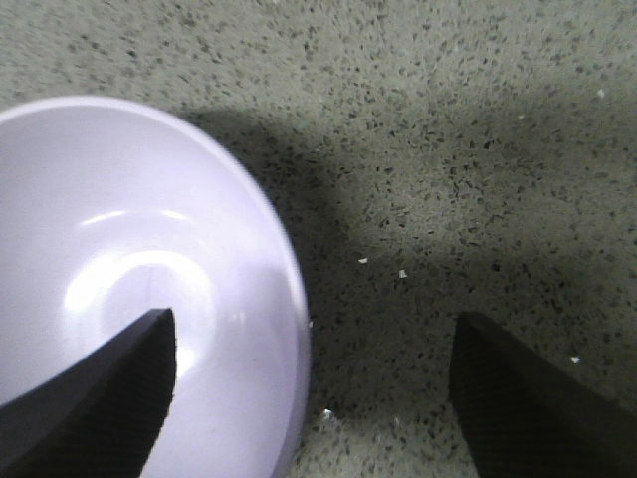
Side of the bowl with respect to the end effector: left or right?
Confirmed: left.
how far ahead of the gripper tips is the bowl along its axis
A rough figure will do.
That'd be 62 mm.
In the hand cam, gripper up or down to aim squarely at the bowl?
Go up to aim at the bowl.
